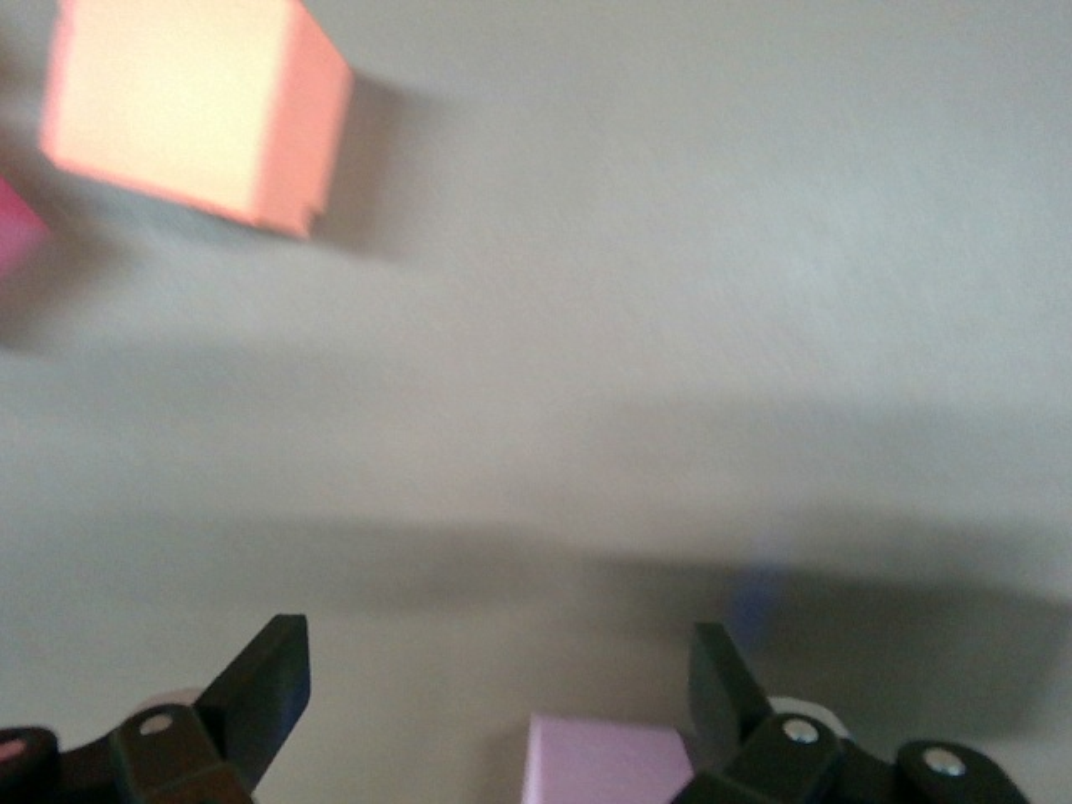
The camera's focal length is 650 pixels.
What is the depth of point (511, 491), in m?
0.258
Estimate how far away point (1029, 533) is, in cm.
26.8
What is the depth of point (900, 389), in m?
0.257
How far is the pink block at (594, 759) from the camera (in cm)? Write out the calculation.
True size ≈ 6.4 cm
Edge pixels: (528, 759), (687, 759)
Size in pixels = 687 − 528 = 159 px
Depth = focal length × true size ÷ size in pixels = 650 × 6.4 ÷ 159 = 26.2 cm
